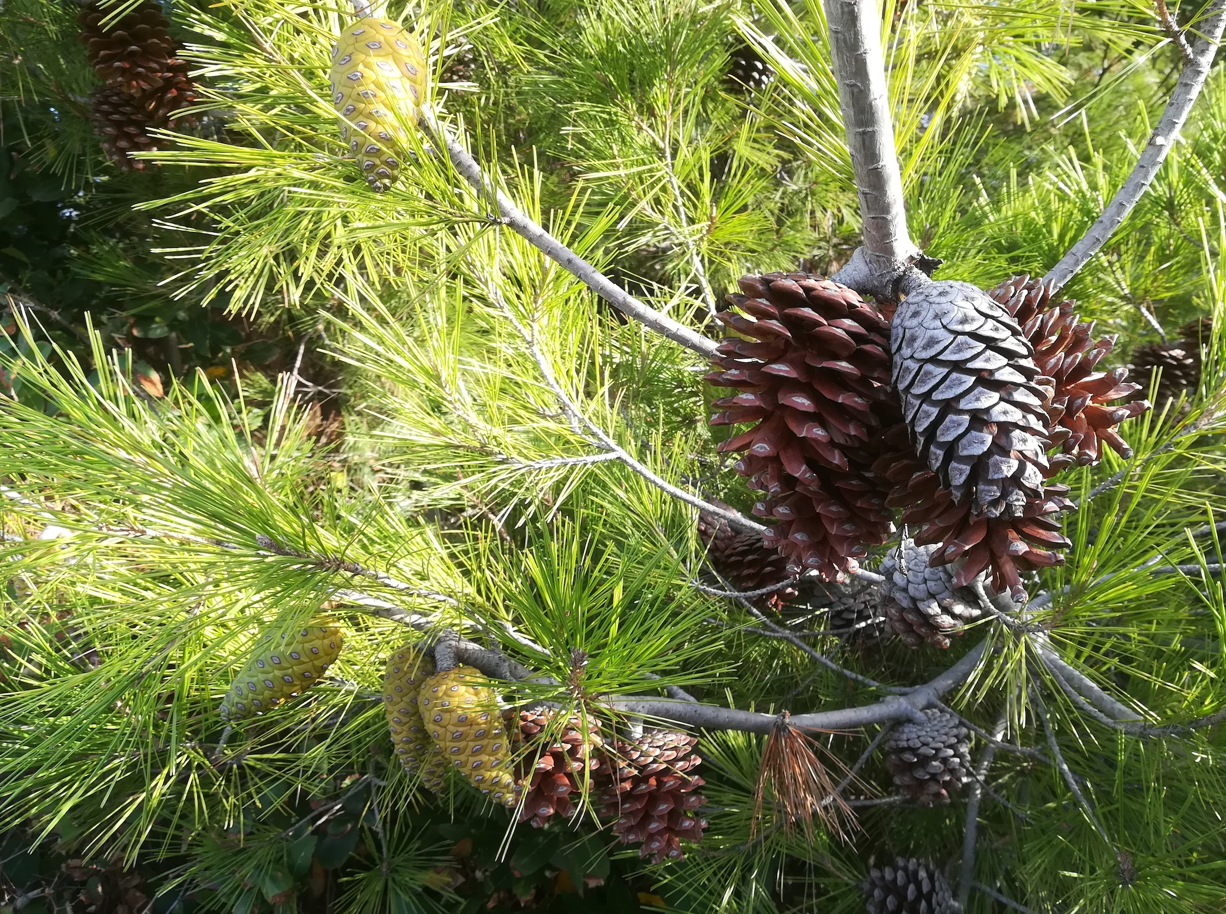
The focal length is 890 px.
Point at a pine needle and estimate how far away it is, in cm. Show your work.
Location: (799, 784)
Endpoints: (769, 735), (842, 839)
Size in pixels = sqrt((842 - 769)**2 + (839 - 735)**2) = 127 px
Physical size ~ 6.3 cm
Distance from the camera = focal length * physical size / size in pixels = 890 * 6.3 / 127 = 44.1 cm
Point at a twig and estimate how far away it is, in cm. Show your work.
Location: (561, 249)
Endpoints: (422, 121), (709, 357)
Size in pixels = sqrt((709 - 422)**2 + (357 - 121)**2) = 372 px
Physical size ~ 15.5 cm
Distance from the camera = focal length * physical size / size in pixels = 890 * 15.5 / 372 = 37.1 cm
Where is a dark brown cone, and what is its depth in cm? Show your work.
Location: (807, 416)
Endpoints: (787, 274), (832, 580)
Size in pixels = sqrt((832 - 787)**2 + (580 - 274)**2) = 309 px
Physical size ~ 11.5 cm
Distance from the camera = focal length * physical size / size in pixels = 890 * 11.5 / 309 = 33.1 cm
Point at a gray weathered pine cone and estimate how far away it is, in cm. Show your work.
Location: (971, 396)
Endpoints: (929, 283), (1015, 516)
Size in pixels = sqrt((1015 - 929)**2 + (516 - 283)**2) = 248 px
Physical size ~ 8.1 cm
Distance from the camera = focal length * physical size / size in pixels = 890 * 8.1 / 248 = 29.1 cm
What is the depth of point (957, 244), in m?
0.568
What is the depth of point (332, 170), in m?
0.380
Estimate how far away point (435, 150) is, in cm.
35.9
